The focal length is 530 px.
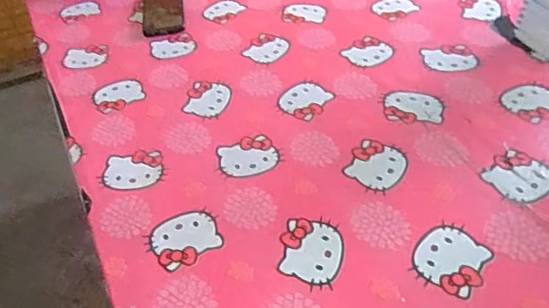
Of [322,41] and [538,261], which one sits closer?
[538,261]

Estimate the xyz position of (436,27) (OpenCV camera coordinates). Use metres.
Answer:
(0.274, -0.216, 0.918)

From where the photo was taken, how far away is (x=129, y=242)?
60.2 cm

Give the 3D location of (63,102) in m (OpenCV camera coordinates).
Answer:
(-0.334, -0.081, 0.815)

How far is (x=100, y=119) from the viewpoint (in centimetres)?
77.8

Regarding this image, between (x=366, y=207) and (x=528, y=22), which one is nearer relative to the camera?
(x=366, y=207)

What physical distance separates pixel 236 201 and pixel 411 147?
241 millimetres

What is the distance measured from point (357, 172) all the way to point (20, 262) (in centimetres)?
158.5

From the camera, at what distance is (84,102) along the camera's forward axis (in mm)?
806

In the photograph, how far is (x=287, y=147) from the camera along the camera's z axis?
2.350 feet

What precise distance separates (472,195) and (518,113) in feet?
0.587

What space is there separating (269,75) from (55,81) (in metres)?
0.354

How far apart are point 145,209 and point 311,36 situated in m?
0.448

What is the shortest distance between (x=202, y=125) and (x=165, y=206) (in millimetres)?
156

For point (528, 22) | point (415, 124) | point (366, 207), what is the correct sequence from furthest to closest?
point (528, 22) → point (415, 124) → point (366, 207)

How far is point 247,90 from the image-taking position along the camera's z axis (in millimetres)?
812

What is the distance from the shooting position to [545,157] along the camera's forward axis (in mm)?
678

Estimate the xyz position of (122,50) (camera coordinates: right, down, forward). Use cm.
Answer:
(-26.9, -18.3, 91.7)

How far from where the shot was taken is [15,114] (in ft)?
5.827

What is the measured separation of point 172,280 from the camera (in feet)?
1.855

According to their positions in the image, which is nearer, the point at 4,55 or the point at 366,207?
the point at 366,207

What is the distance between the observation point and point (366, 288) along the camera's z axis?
0.552 metres

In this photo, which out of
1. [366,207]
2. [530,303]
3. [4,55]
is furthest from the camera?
[4,55]
